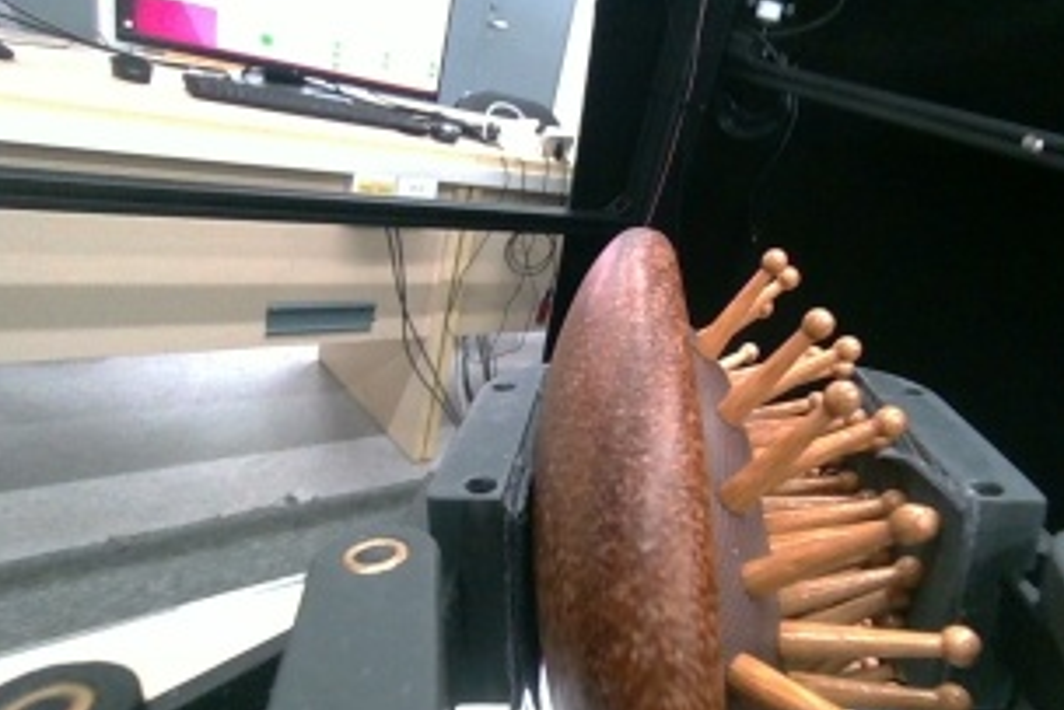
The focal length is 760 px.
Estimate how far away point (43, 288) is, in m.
1.161
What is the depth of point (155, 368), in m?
1.830
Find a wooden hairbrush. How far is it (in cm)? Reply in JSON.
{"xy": [652, 543], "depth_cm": 7.0}
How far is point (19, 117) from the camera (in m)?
1.014
